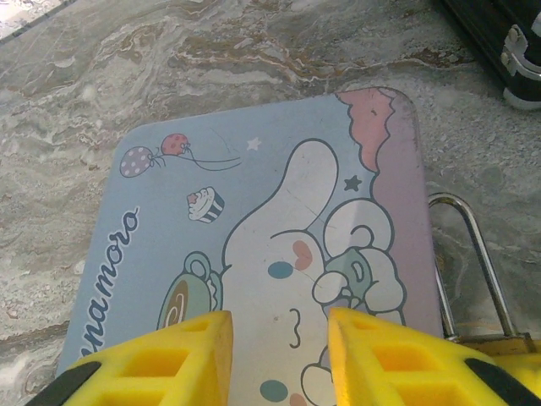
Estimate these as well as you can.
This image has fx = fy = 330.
(1) Is the tin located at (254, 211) less than 0.06 m away from the gripper tips or not?
Solution: Yep.
